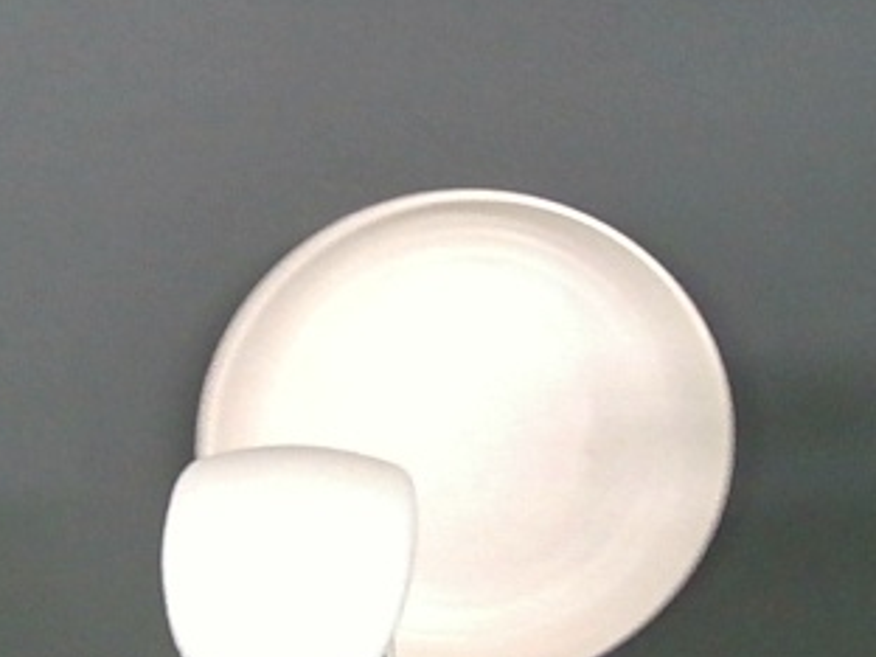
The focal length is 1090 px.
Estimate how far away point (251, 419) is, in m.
0.413
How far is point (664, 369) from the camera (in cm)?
41.1
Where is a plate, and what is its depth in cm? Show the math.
Position in the image: (487, 341)
Edges: (320, 231), (652, 615)
Span in the image = sqrt((652 - 320)^2 + (615 - 231)^2) = 508 px
True span: about 19.8 cm
Depth = focal length * true span / span in the image = 1090 * 19.8 / 508 = 42.5 cm
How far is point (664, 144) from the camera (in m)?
0.406
